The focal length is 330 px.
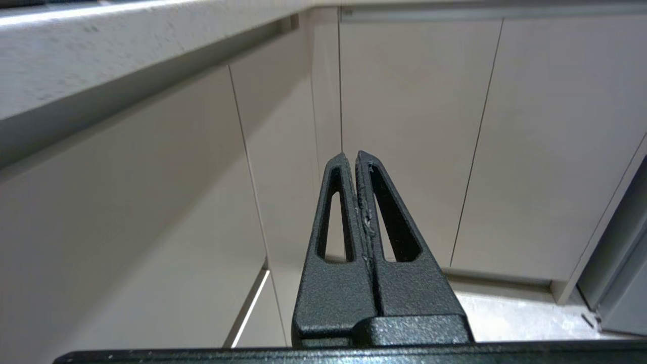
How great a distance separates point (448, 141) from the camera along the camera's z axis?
0.755 metres

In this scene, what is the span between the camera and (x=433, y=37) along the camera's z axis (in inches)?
25.48

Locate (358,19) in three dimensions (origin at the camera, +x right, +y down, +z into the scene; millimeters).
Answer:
(78, -343, 662)

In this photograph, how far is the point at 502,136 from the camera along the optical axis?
0.717 m

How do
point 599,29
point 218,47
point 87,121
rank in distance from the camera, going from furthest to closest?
point 599,29 > point 218,47 > point 87,121

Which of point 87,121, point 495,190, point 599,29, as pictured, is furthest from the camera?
point 495,190

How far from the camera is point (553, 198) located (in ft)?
2.523

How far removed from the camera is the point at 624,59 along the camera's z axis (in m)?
0.589

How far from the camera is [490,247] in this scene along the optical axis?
89.4cm

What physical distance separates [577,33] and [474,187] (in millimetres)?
366

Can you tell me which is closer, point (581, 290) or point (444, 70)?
point (444, 70)

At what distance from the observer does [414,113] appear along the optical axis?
2.430 feet

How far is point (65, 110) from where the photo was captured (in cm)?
22.2

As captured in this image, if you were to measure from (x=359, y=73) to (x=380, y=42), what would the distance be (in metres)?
0.076

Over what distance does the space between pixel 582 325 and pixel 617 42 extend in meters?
0.755

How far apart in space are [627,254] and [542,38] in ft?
1.924

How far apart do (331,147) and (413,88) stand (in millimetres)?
242

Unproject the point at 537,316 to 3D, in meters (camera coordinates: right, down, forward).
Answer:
(0.628, 0.375, 0.931)

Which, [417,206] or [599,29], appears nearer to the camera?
[599,29]

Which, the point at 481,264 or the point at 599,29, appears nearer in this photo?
the point at 599,29

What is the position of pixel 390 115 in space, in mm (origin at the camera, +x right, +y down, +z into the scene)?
(162, -166, 755)

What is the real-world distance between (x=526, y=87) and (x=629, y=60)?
16.5 centimetres

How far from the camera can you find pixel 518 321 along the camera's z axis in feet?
3.023
